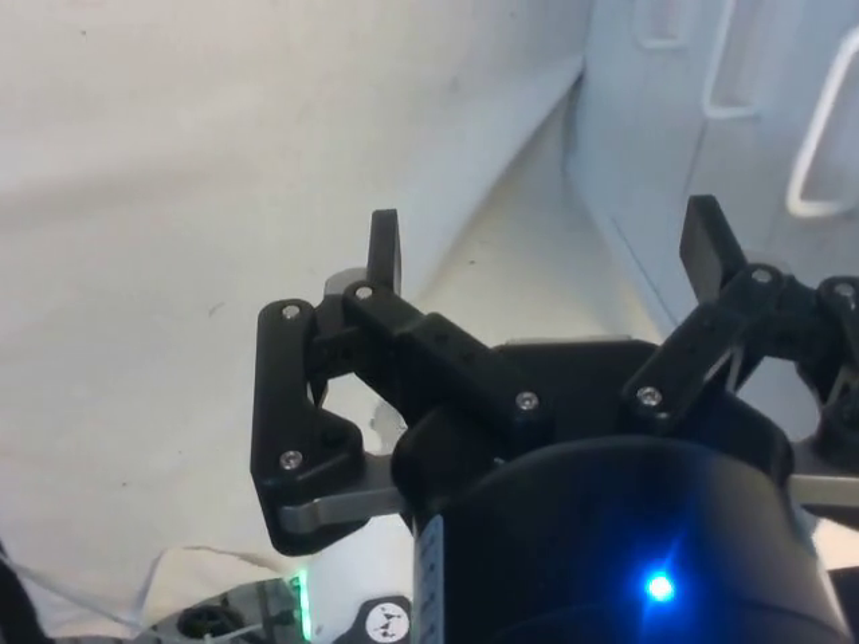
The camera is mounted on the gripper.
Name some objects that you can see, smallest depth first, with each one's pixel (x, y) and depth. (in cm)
1. white drawer cabinet: [726, 112]; 34.3 cm
2. white cloth sheet: [172, 171]; 54.6 cm

